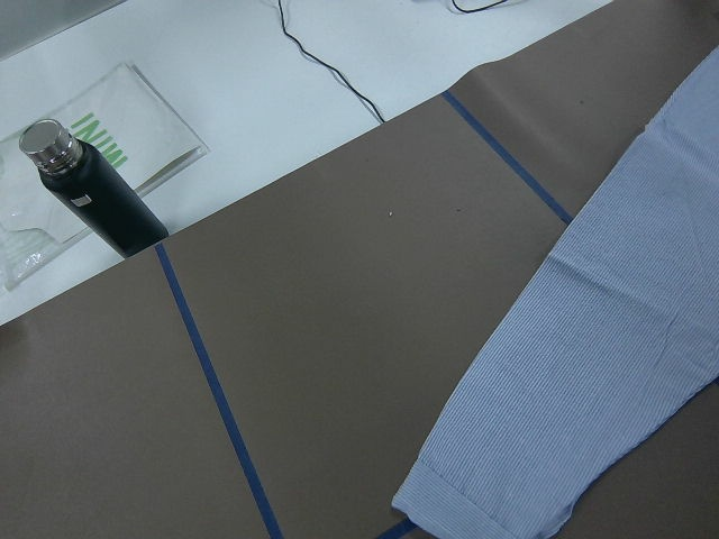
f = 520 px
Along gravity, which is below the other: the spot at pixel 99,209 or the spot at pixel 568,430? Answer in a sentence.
The spot at pixel 568,430 is lower.

